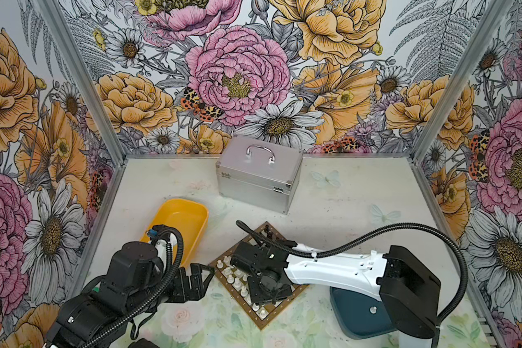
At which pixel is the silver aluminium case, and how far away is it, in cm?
(248, 170), 99.3 cm
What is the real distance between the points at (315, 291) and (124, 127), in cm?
89.7
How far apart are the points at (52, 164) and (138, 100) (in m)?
0.367
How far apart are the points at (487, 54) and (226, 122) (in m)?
0.847
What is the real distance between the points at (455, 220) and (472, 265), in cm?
15.5
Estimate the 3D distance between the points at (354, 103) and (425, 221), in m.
0.474
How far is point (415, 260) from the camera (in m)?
0.503
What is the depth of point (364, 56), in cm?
98.0
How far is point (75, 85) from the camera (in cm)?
99.1
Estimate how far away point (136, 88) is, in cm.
105.7
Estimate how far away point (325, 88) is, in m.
1.068
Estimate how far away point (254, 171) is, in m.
0.988
